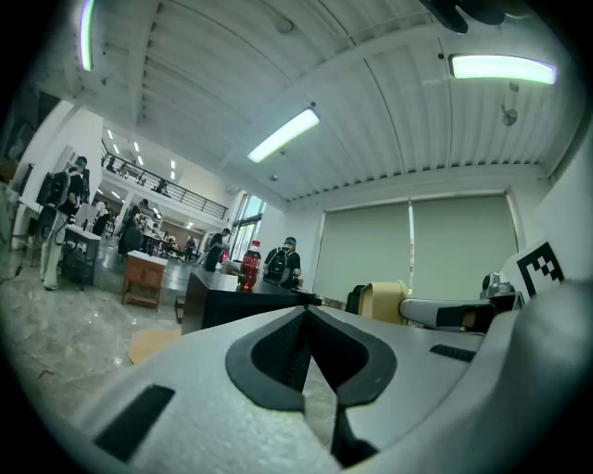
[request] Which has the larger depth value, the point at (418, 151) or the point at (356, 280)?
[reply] The point at (356, 280)
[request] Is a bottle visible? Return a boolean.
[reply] True
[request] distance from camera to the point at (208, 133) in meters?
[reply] 1.69 meters
